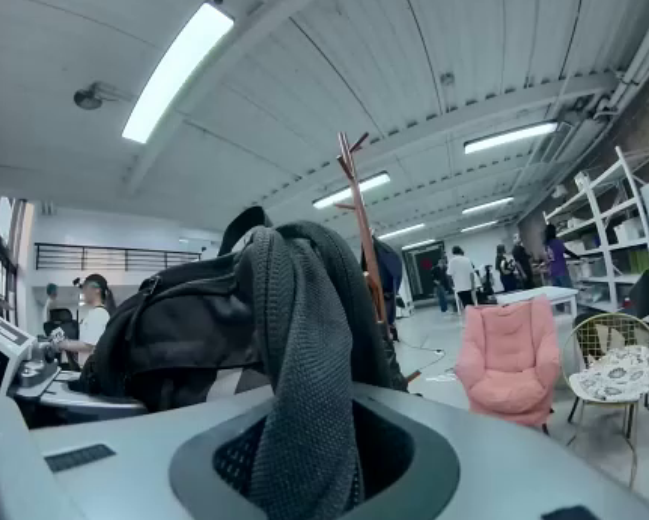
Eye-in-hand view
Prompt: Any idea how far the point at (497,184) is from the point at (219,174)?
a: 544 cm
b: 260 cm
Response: a

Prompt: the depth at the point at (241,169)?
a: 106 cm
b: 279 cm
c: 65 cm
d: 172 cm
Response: b

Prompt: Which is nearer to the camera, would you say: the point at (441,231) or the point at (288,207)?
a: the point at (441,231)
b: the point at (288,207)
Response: b

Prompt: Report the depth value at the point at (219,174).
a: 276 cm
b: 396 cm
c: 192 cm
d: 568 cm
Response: a

